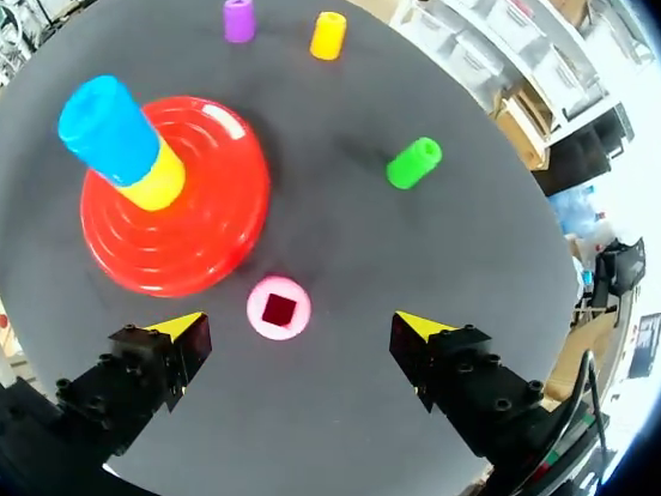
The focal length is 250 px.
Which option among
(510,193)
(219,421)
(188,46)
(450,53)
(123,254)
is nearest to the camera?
(123,254)

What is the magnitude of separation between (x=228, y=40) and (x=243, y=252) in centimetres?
25.0

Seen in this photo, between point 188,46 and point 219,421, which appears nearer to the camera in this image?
point 219,421

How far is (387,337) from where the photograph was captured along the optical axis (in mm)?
202

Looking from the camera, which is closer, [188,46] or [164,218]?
[164,218]

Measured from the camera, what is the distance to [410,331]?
95 mm

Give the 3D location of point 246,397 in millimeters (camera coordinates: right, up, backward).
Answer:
(-64, -122, -170)

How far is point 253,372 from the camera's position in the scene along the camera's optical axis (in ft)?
0.572

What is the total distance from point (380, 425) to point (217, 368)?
0.155 meters

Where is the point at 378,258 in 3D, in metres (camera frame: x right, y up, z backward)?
(0.040, -0.009, -0.207)

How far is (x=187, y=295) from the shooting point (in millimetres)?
168

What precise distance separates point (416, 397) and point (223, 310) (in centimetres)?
19.1

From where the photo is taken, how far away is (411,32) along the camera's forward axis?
1.135 meters

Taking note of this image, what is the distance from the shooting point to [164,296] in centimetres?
16.3

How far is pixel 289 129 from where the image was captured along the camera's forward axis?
203 millimetres

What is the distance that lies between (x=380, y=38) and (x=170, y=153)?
30.1 centimetres

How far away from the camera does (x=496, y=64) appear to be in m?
0.953

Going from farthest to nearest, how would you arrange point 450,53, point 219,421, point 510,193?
1. point 450,53
2. point 510,193
3. point 219,421

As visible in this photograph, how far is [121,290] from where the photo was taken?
0.504 ft

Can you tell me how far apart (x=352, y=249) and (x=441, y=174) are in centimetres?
12.5

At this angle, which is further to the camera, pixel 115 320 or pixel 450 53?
pixel 450 53

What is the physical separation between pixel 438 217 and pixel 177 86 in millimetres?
291

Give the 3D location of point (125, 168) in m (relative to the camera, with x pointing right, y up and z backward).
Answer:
(-0.106, 0.040, -0.095)
